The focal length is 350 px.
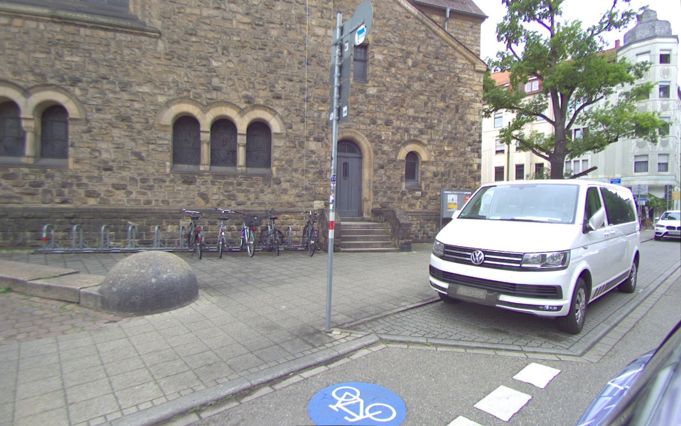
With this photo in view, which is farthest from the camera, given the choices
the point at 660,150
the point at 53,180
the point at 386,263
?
the point at 660,150

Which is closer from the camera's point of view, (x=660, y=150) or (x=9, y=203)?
(x=9, y=203)

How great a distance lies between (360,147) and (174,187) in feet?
20.9

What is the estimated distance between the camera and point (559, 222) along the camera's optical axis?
437 cm

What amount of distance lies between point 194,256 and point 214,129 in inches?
155

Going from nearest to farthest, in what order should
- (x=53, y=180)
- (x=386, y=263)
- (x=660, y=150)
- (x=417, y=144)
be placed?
(x=386, y=263) → (x=53, y=180) → (x=417, y=144) → (x=660, y=150)

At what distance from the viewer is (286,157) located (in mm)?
10852

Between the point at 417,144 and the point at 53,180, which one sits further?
the point at 417,144

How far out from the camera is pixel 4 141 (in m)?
9.15

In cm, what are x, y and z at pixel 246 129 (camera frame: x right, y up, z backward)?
(-276, 237, -1091)

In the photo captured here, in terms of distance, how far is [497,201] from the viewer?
632 cm

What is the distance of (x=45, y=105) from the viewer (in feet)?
30.5

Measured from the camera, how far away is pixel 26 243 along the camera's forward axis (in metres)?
8.86

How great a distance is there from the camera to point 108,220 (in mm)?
9400

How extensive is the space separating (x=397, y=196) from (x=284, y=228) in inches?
182

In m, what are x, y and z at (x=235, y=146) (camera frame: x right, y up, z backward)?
(-3.09, 1.84, -10.81)

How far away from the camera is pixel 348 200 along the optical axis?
12.8 meters

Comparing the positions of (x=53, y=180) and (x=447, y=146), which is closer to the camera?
(x=53, y=180)

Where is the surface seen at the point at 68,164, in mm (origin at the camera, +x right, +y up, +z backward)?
(-7003, 1123, -9211)

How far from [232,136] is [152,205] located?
2.98m

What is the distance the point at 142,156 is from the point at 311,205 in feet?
16.2

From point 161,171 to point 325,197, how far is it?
4.81m

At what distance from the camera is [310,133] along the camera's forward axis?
1104 cm
